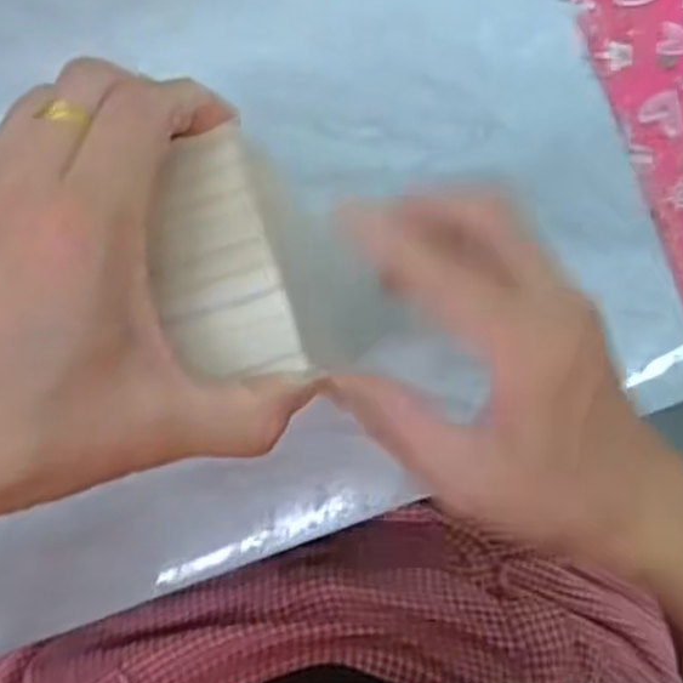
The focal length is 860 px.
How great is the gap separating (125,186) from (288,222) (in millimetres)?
160

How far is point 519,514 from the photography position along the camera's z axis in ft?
0.920

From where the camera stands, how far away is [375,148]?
406mm

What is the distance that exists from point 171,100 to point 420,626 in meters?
0.258

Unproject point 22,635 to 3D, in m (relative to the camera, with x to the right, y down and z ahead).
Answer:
(-0.135, 0.127, 0.433)

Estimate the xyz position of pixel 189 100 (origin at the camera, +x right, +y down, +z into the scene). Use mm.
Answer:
(-45, -76, 278)

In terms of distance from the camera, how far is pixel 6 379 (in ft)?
0.829

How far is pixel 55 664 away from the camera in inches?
18.32

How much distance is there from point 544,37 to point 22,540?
329mm

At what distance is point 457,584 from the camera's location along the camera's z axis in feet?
1.389

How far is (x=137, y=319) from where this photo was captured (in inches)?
10.48

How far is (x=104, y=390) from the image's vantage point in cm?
26.0

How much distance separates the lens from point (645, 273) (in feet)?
1.261

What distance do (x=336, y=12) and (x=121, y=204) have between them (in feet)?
0.661

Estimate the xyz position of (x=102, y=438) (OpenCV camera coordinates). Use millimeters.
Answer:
(-64, 26, 265)

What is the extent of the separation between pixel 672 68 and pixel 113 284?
28.8cm

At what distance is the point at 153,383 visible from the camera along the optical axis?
0.266 m
